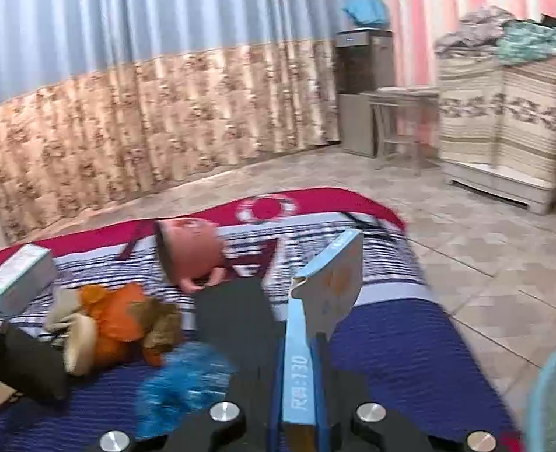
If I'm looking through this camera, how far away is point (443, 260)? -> Around 1.29 metres.
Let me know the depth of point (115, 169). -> Around 2.30 metres.
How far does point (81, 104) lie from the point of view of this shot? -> Around 2.03 metres.
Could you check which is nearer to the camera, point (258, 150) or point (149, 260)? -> Point (149, 260).
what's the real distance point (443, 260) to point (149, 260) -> Around 1.17 metres.
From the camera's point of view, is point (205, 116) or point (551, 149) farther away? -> Point (205, 116).
